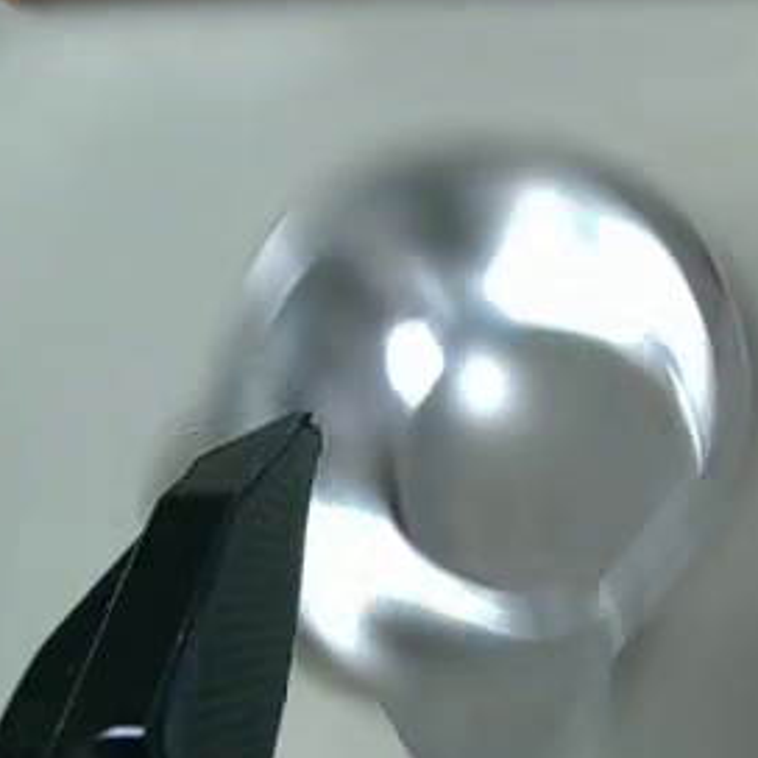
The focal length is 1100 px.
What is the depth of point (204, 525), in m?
0.083
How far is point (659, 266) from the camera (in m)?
0.226
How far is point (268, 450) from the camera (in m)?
0.099
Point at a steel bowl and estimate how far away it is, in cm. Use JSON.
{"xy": [503, 327], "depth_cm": 24.6}
